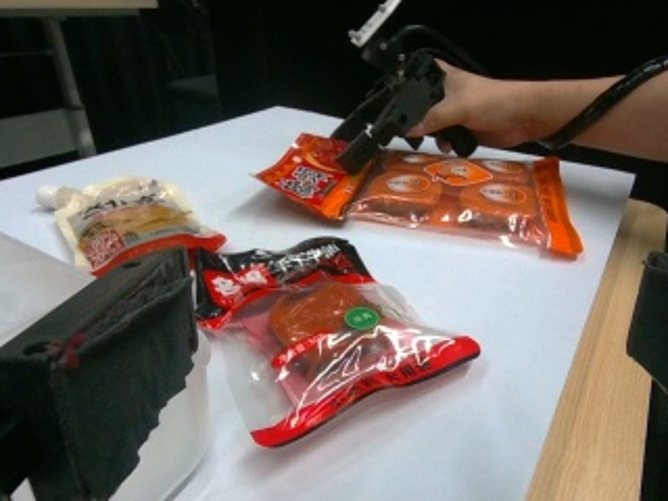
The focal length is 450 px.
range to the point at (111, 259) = 294 mm.
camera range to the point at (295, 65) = 1455 mm.
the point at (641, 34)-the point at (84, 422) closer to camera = The point at (84, 422).
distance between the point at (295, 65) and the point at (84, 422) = 1523 mm.
